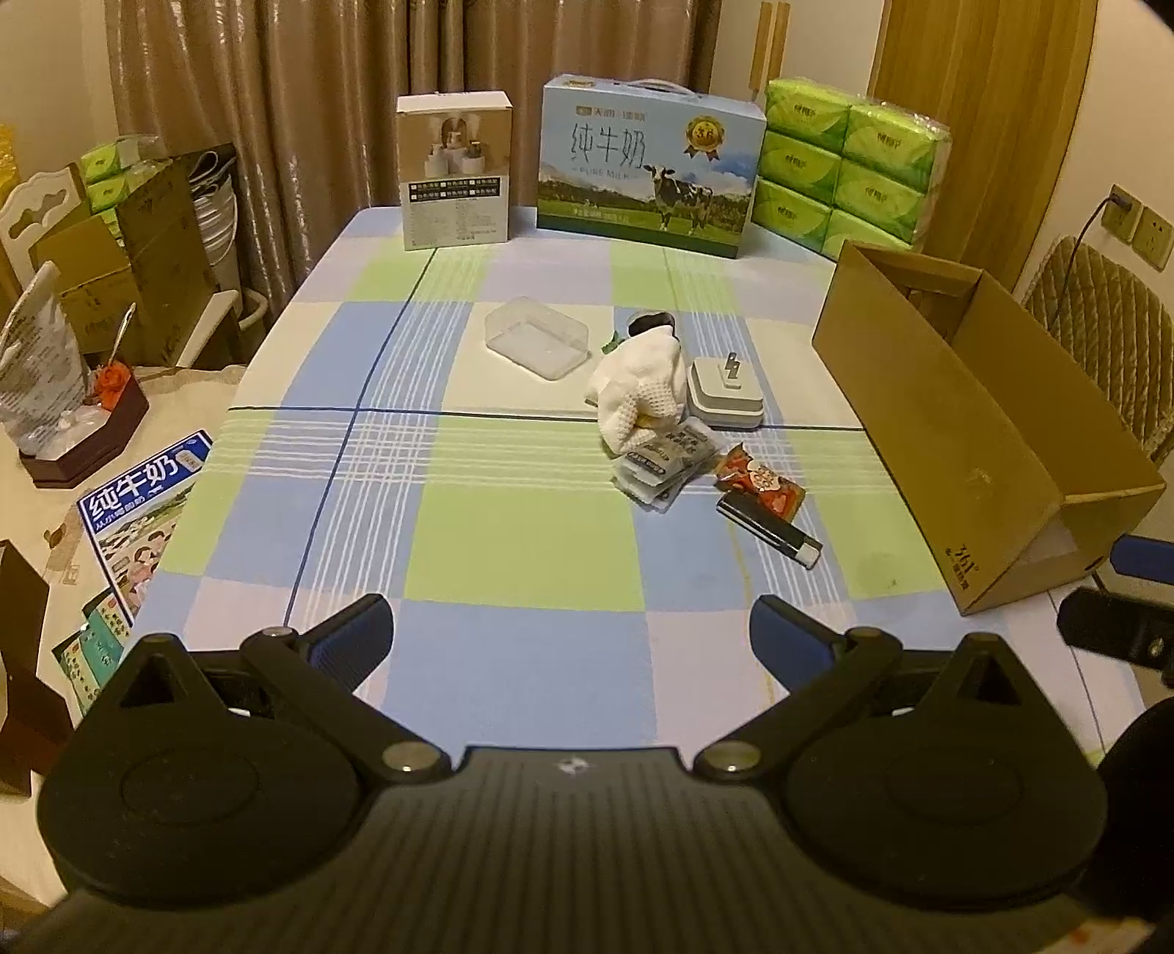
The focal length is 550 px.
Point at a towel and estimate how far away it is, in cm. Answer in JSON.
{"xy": [637, 382], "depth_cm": 40.1}
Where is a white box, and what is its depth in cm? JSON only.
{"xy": [450, 137], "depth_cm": 53.5}
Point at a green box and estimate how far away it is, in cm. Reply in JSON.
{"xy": [792, 164], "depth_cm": 67.1}
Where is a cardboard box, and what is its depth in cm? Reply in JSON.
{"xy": [1021, 475], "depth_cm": 26.7}
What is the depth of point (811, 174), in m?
0.658
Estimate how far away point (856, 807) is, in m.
0.047
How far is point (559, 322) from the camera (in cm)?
53.6
